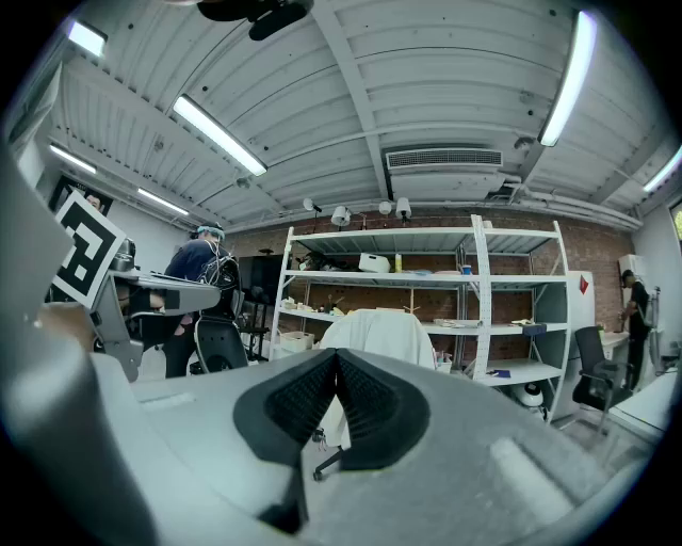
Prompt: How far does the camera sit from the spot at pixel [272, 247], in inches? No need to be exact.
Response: Approx. 111 in

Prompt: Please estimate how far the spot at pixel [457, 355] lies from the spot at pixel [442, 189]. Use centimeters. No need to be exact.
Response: Approx. 190 cm

